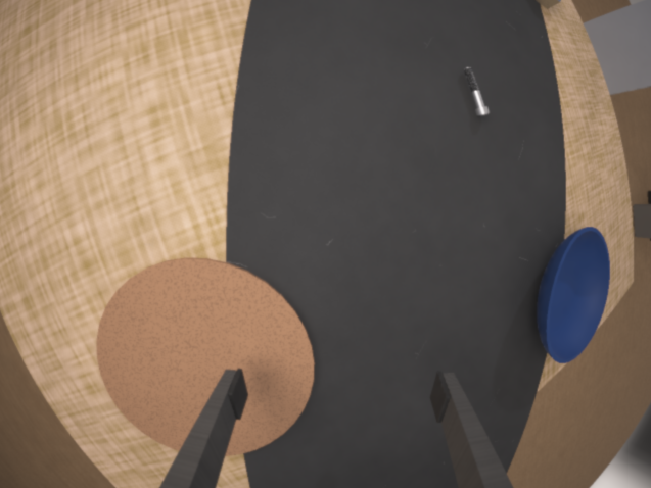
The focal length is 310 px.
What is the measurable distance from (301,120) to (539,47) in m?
0.204

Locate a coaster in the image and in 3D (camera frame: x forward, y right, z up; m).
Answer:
(192, 344), at (0.119, -0.057, -0.043)

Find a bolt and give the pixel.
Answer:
(475, 93)

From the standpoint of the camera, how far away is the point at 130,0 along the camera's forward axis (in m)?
0.098

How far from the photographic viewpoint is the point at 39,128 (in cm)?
9.4

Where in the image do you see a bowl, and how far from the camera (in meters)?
(573,294), 0.186 meters

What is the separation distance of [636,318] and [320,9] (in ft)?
9.685

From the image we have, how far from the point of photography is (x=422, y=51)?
0.138 metres

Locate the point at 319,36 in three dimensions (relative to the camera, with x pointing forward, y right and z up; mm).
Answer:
(124, -4, 99)

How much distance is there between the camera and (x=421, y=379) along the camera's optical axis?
0.510 ft

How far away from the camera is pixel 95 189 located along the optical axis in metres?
0.106

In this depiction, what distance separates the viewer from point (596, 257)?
0.174 meters

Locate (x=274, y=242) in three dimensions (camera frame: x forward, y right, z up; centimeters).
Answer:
(12.9, -2.2, 0.1)

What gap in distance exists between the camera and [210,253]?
123 millimetres

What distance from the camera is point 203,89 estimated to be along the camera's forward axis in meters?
0.115

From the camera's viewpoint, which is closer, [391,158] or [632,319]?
[391,158]

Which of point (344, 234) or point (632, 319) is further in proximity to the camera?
point (632, 319)

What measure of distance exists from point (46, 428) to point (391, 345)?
123.6 cm

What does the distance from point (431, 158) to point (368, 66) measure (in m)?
0.056
